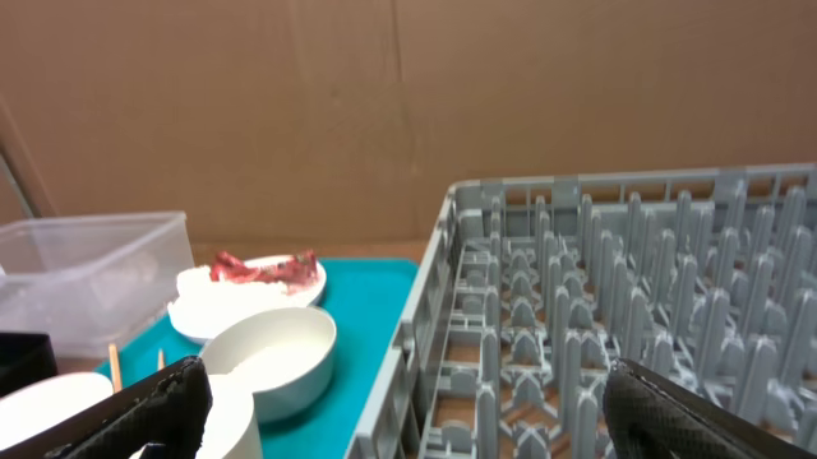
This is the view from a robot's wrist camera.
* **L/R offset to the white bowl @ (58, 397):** 293 mm to the left
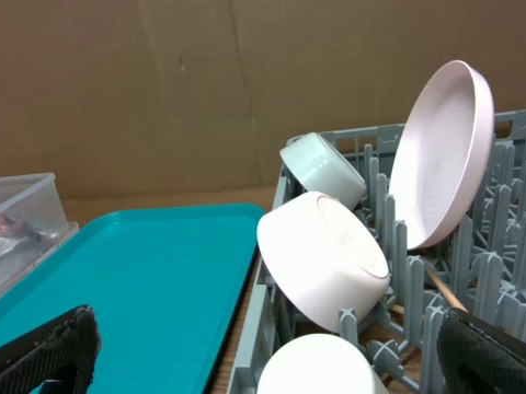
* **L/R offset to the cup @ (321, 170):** 58 mm to the right
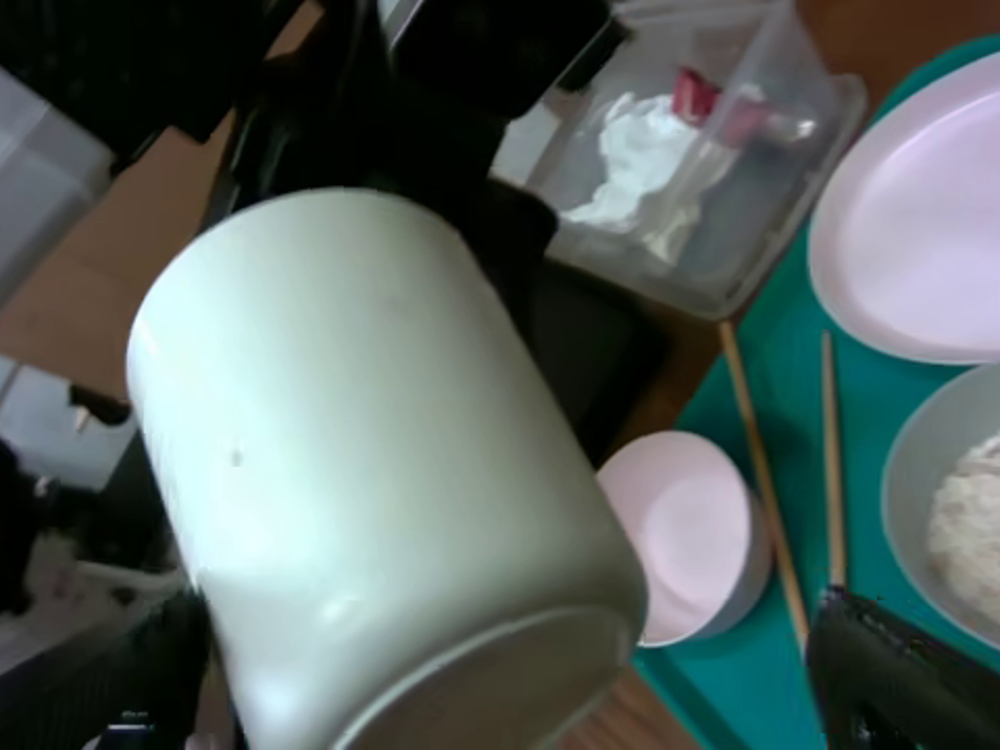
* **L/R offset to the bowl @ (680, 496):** 105 mm to the right
